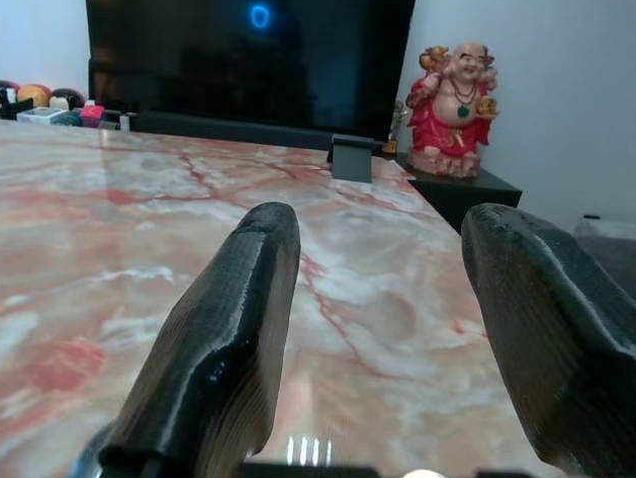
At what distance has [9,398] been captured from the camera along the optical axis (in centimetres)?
21.3

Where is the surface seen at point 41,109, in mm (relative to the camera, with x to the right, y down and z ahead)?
(-894, -418, 1310)

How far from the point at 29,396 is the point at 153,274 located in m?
0.13

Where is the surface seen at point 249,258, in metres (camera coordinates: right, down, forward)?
(-0.011, 0.003, 0.068)

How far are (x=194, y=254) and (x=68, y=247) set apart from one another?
0.11 m

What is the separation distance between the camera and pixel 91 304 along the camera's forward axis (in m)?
0.29

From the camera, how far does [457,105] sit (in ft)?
4.71

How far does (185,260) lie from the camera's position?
36.0 centimetres

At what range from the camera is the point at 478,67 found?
1414 mm

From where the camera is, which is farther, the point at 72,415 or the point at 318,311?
the point at 318,311

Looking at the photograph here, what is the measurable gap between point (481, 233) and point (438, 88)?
4.921 ft

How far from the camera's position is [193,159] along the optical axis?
0.66 metres

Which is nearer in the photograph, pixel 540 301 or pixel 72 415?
pixel 540 301

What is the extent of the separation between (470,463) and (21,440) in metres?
0.22

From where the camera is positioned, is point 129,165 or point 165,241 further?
point 129,165

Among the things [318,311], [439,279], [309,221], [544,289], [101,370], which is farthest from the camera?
[309,221]

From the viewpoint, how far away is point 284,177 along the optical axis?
632 millimetres

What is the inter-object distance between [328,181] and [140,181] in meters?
0.27

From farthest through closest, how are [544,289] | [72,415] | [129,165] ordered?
[129,165] > [72,415] > [544,289]

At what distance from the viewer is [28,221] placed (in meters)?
0.40

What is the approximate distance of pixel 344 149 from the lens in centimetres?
69.2

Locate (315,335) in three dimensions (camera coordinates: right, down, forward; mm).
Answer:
(-1, 68, 288)

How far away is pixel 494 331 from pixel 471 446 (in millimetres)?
168
